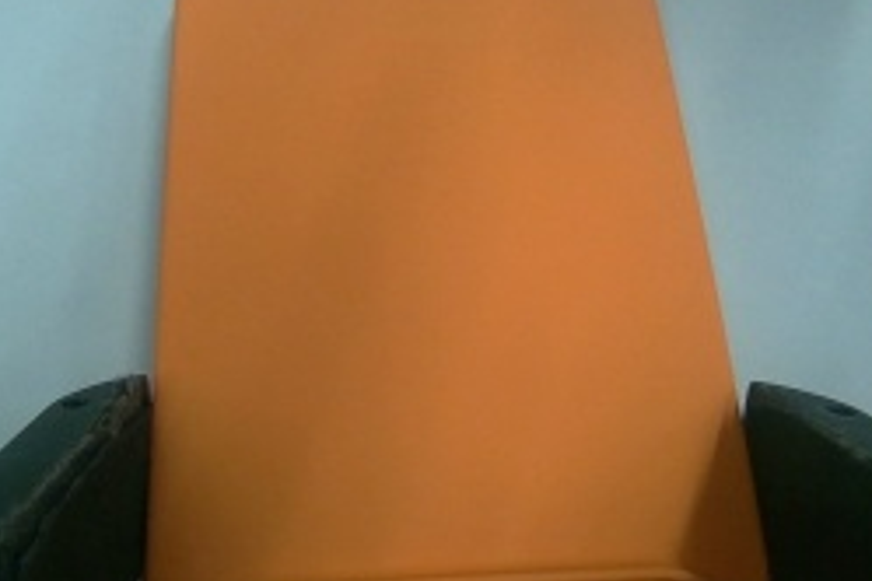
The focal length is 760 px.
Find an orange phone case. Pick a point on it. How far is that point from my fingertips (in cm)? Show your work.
Where the fingertips would meet: pixel (443, 425), depth ~ 11.4 cm
Orange phone case: pixel (453, 498), depth ~ 8.2 cm
Forward = object depth - fingertip depth = 8.2 - 11.4 = -3.2 cm
Right of the fingertips ~ -0.2 cm
Down from the fingertips ~ 0.6 cm
Total distance = sqrt(forward**2 + right**2 + down**2) = sqrt((-3.2)**2 + (-0.2)**2 + 0.6**2) = 3.3 cm
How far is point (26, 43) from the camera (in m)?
0.133
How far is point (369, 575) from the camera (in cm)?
7.9
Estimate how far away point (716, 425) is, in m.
0.086
